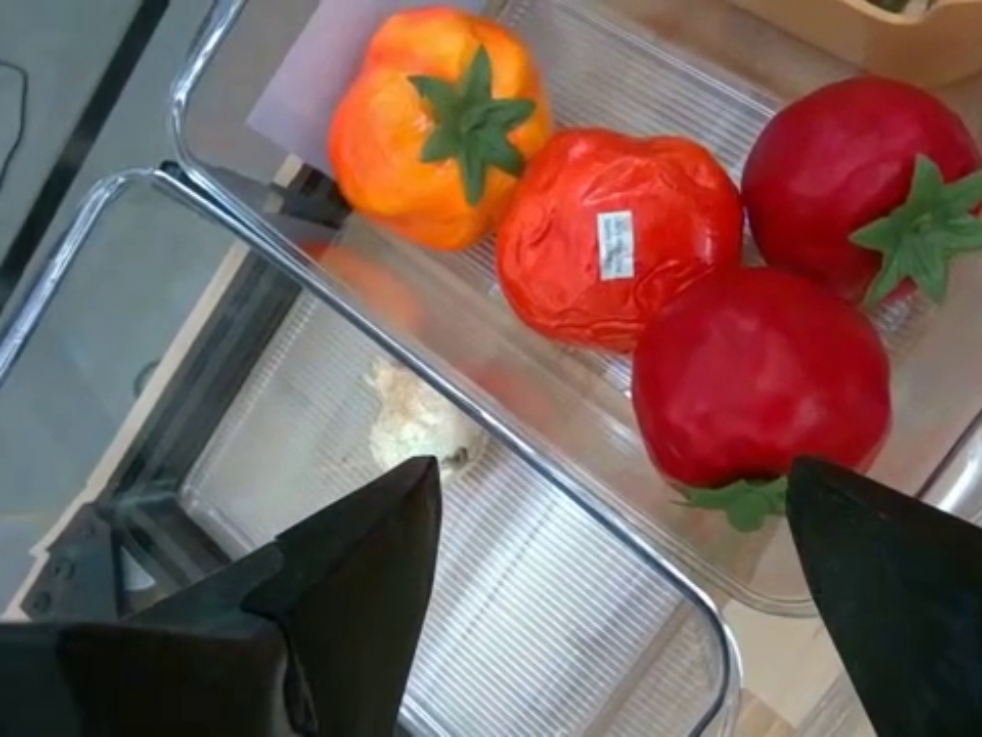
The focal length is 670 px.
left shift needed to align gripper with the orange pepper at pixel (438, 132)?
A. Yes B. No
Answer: A
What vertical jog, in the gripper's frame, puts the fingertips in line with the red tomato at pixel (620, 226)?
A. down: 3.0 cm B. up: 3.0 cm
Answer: B
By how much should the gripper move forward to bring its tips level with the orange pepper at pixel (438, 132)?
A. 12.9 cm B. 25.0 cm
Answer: A
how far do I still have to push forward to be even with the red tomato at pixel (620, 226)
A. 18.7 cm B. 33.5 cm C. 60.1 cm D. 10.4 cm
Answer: D
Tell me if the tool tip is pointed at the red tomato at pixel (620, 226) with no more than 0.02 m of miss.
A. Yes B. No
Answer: B
